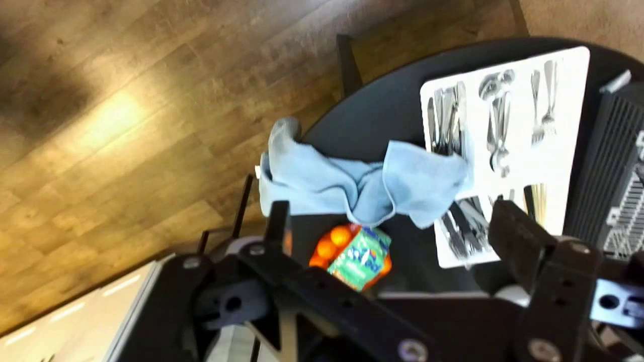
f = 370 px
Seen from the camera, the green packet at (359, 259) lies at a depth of 83 centimetres.
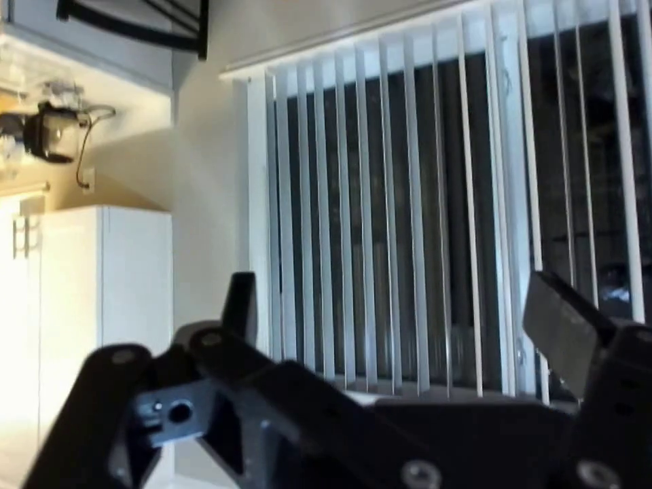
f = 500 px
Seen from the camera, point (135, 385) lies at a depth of 10 centimetres.
